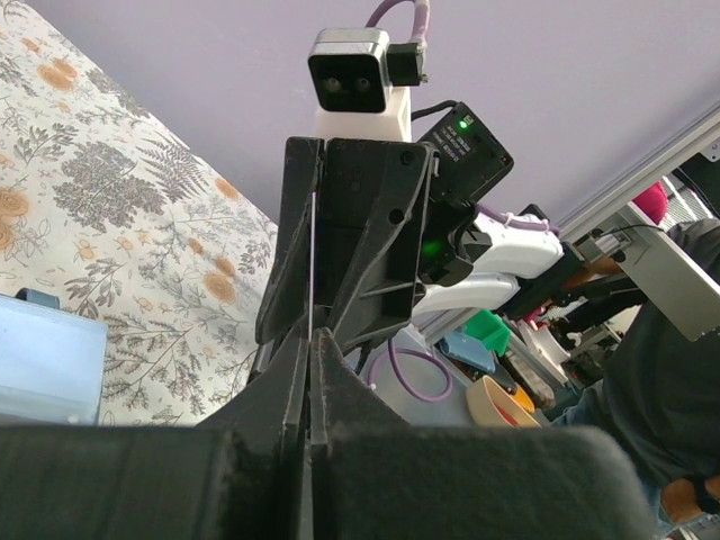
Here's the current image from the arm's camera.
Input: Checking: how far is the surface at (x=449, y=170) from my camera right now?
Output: 33.6 cm
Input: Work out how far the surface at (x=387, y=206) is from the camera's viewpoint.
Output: 25.0 cm
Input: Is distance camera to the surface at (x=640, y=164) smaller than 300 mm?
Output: No
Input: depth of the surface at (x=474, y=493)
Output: 3.1 cm
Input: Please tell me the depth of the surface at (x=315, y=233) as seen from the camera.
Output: 28.2 cm
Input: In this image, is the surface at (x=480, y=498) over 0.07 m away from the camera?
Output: No
